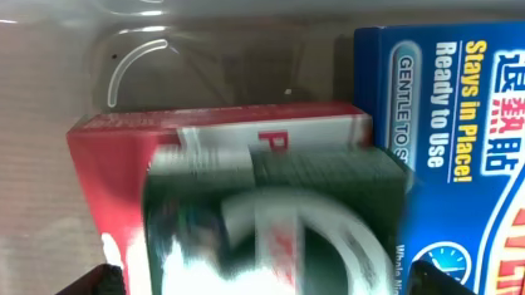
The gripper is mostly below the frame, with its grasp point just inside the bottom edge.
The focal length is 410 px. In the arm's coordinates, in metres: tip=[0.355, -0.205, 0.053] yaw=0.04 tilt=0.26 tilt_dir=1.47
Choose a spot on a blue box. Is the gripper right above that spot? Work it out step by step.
Blue box: at (490, 97)
Where the gripper would land: (249, 281)
Offset right in the picture ≈ 0.070 m
Offset up in the picture ≈ 0.041 m
Picture right, in the arm's axes = (cos(yaw), sin(yaw)) = (cos(0.04), sin(0.04)) = (0.999, 0.040)
Picture up, in the arm's axes = (-sin(yaw), cos(yaw)) = (-0.040, 0.999)
Move = offset right * picture right + offset up * picture up = 0.070 * (0.999, 0.040) + 0.041 * (-0.040, 0.999) = (0.068, 0.044) m
New position = tip + move = (0.355, -0.205) + (0.068, 0.044) = (0.423, -0.161) m
Length of the move = sqrt(0.068^2 + 0.044^2) = 0.081 m
Lined up (within 0.02 m)? 0.081 >= 0.02, so no
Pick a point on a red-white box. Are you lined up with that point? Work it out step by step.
Red-white box: at (116, 139)
Where the gripper would land: (249, 281)
Offset right in the picture ≈ -0.037 m
Offset up in the picture ≈ 0.028 m
Picture right, in the arm's axes = (cos(yaw), sin(yaw)) = (cos(0.04), sin(0.04)) = (0.999, 0.040)
Picture up, in the arm's axes = (-sin(yaw), cos(yaw)) = (-0.040, 0.999)
Move = offset right * picture right + offset up * picture up = -0.037 * (0.999, 0.040) + 0.028 * (-0.040, 0.999) = (-0.038, 0.026) m
New position = tip + move = (0.355, -0.205) + (-0.038, 0.026) = (0.317, -0.179) m
Length of the move = sqrt((-0.038)^2 + 0.026^2) = 0.046 m
Lined up (within 0.02 m)? 0.046 >= 0.02, so no
